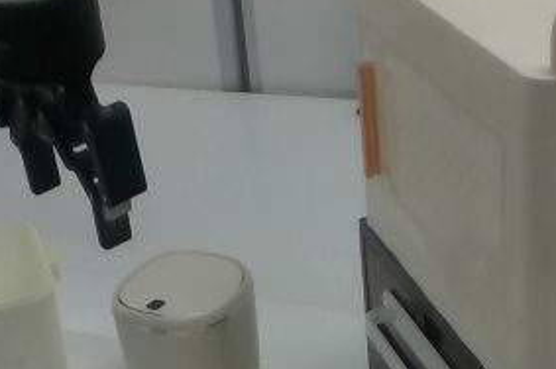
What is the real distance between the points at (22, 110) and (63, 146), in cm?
4.3
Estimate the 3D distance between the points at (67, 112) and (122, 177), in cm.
5.1
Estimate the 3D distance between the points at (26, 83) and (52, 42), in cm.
3.0
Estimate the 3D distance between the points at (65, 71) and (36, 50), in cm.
2.2
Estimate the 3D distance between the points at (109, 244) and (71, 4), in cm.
15.5
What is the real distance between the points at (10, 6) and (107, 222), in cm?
14.3
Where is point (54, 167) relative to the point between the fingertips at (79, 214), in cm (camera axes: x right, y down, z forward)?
-2.0, -3.5, 2.3
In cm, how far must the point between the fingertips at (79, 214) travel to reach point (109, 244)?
5.0
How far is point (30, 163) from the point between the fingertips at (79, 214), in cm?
5.1
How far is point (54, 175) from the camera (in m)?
0.827
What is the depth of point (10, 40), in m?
0.681
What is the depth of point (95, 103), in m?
0.707
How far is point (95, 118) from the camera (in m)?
0.690
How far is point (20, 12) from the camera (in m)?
0.675
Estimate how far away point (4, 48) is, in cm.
68.6
